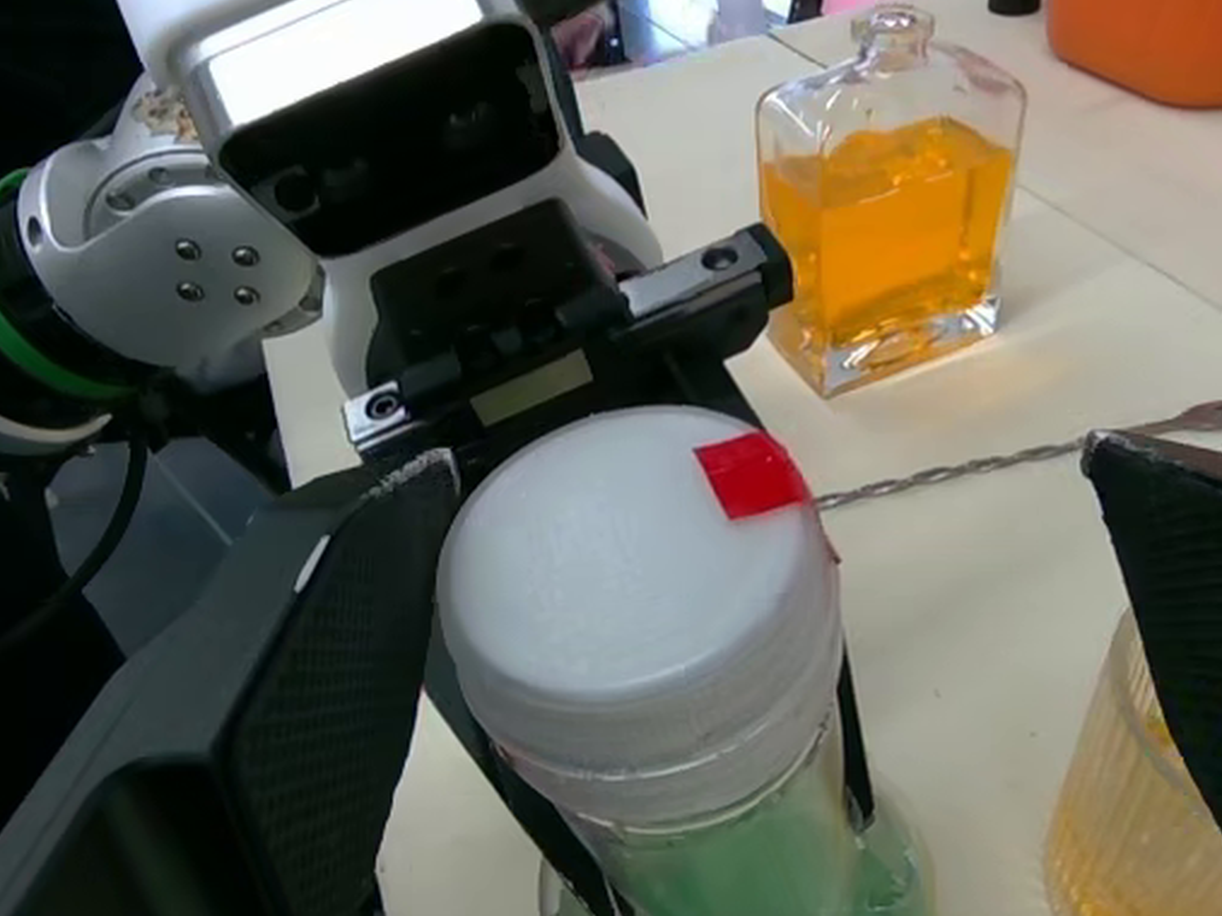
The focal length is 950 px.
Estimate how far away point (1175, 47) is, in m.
0.522
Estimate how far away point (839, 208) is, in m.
0.341
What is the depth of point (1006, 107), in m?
0.350
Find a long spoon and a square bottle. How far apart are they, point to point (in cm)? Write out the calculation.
Long spoon: pixel (1044, 454), depth ~ 35.7 cm
Square bottle: pixel (893, 232), depth ~ 35.6 cm
Offset across the image ~ 10.1 cm
Depth offset = 35.7 - 35.6 = 0.1 cm
Straight-line distance = sqrt(offset across the image**2 + depth offset**2) = sqrt(10.1**2 + 0.1**2) = 10.1 cm
